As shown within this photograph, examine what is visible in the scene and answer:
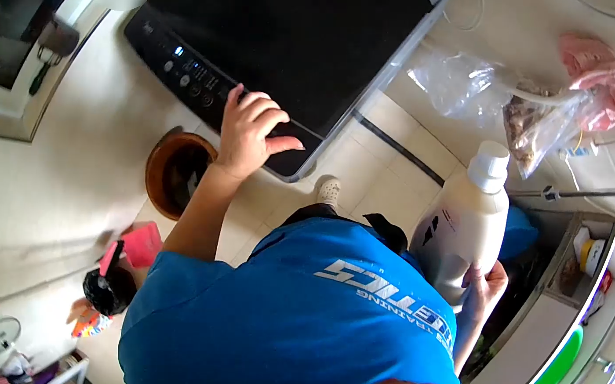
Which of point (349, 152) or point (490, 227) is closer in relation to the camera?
point (490, 227)

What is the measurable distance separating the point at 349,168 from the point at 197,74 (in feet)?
3.227

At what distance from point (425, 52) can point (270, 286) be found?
78.0cm

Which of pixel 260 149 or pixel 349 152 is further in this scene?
pixel 349 152

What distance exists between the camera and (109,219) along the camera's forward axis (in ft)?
3.647

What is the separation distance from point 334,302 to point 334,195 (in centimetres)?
111.2

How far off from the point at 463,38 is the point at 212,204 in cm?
77.6

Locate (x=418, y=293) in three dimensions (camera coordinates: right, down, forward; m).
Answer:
(0.127, 0.119, 0.279)

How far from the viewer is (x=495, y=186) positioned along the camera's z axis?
0.302 m

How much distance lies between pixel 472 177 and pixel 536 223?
1.270 m

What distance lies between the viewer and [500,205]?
12.10 inches

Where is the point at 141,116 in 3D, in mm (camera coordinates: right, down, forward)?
(-673, -293, 917)

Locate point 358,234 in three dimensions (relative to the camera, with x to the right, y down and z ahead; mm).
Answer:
(60, 51, 315)

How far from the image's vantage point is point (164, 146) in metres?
1.166

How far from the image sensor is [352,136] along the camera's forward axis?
1312mm

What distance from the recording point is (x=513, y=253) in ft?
3.612

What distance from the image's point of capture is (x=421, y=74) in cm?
68.4

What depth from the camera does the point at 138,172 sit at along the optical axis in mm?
1161

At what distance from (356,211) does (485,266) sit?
101.5 centimetres

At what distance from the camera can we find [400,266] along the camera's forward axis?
310 millimetres
